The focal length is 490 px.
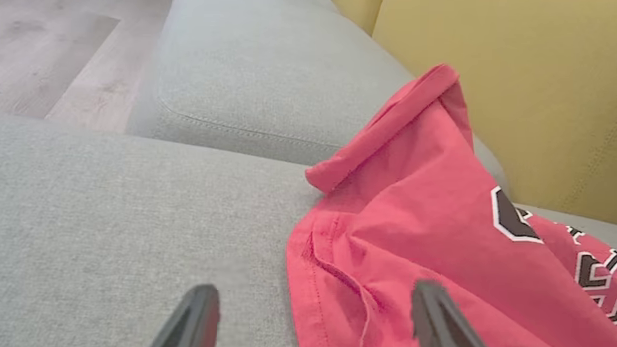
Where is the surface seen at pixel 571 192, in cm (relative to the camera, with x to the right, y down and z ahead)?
(38.5, 2.8, 71.1)

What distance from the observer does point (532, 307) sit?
26.8 cm

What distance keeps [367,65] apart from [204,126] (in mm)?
482

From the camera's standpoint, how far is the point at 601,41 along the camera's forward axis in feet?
2.315

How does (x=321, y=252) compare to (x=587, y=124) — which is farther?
(x=587, y=124)

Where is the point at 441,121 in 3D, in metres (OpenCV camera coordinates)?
(0.092, -0.035, 0.346)

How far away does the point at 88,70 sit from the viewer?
5.330 feet

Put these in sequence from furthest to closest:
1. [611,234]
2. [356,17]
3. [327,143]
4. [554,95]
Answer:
[356,17]
[554,95]
[327,143]
[611,234]

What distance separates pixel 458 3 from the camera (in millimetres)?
1142

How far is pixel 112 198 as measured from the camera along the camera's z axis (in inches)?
12.88

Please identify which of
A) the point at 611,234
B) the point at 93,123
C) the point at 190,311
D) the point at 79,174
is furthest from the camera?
the point at 93,123

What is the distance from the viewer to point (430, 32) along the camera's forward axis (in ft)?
4.074

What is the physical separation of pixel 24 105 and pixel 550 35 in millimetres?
1204

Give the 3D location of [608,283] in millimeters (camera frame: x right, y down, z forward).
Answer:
(188, 68, 294)

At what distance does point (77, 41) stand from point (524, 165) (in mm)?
1654

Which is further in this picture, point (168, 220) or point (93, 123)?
point (93, 123)

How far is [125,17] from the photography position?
235.5cm

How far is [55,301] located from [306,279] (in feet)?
0.428

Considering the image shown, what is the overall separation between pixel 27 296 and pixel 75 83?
1.426m

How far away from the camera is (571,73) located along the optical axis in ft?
2.444

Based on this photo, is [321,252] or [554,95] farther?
[554,95]

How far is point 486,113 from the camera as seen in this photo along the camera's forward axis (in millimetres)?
922
